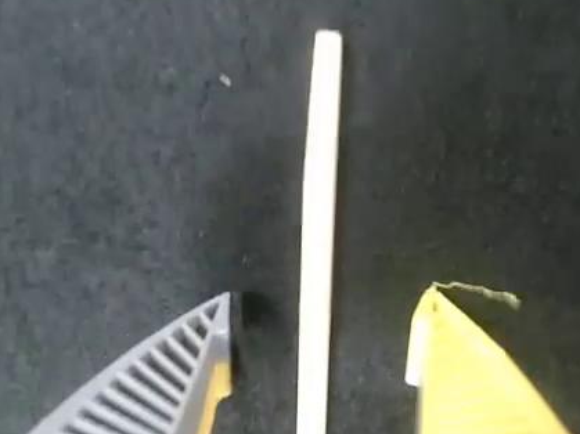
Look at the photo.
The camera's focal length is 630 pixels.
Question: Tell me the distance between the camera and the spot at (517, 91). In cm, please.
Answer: 12 cm

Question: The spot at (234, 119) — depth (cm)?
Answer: 12 cm

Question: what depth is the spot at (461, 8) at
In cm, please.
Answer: 11 cm

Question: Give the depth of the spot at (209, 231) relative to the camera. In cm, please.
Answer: 12 cm

